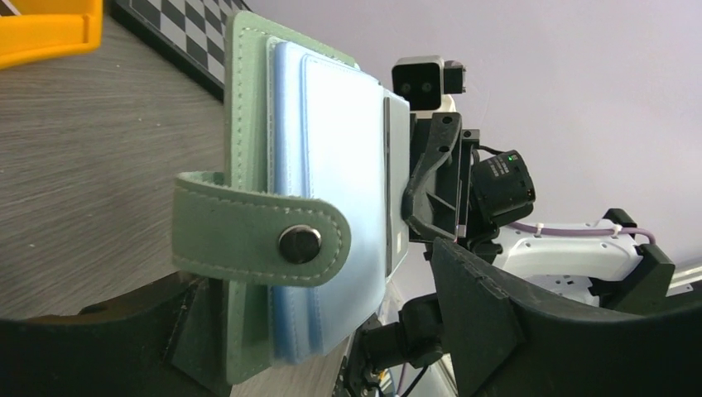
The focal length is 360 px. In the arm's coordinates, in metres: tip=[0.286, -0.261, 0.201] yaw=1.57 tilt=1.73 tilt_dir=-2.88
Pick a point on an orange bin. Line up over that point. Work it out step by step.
Orange bin: at (55, 31)
Going straight down, the gripper lands at: (343, 243)
Offset right in the picture ~ -0.158 m
Offset up in the picture ~ 0.155 m
Picture right, in the arm's axes = (cos(yaw), sin(yaw)) = (cos(1.57), sin(1.57)) = (0.001, 1.000)
Picture up, in the arm's axes = (-sin(yaw), cos(yaw)) = (-1.000, 0.001)
Move = offset right * picture right + offset up * picture up = -0.158 * (0.001, 1.000) + 0.155 * (-1.000, 0.001) = (-0.155, -0.158) m
New position = tip + move = (0.286, -0.261) + (-0.155, -0.158) = (0.131, -0.419) m
Length of the move = sqrt((-0.155)**2 + (-0.158)**2) = 0.221 m
Lined up to begin with (within 0.02 m)? 0.221 >= 0.02, so no
